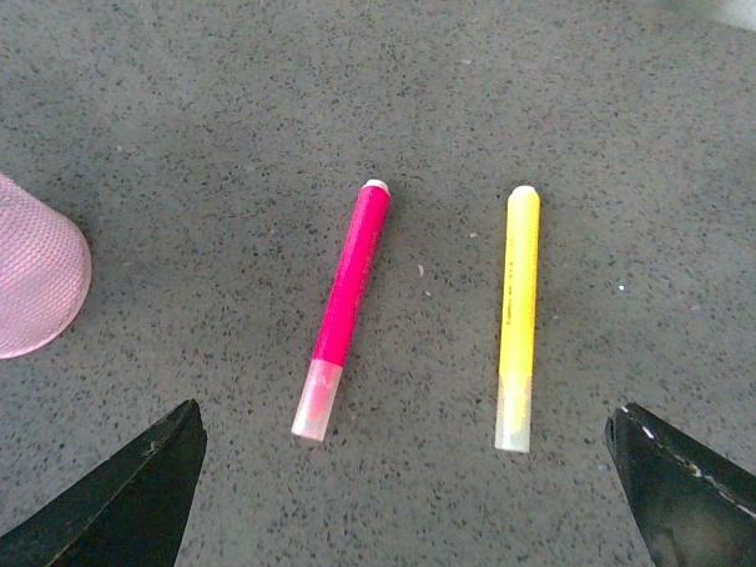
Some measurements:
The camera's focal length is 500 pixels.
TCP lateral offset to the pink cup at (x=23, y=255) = Left: 143 mm.
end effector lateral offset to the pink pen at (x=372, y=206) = Left: 1 mm.
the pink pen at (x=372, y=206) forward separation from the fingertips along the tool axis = 165 mm.
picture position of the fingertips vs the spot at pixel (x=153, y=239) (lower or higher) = Lower.
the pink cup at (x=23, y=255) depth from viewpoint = 199 mm.
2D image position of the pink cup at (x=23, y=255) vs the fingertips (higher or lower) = Higher.
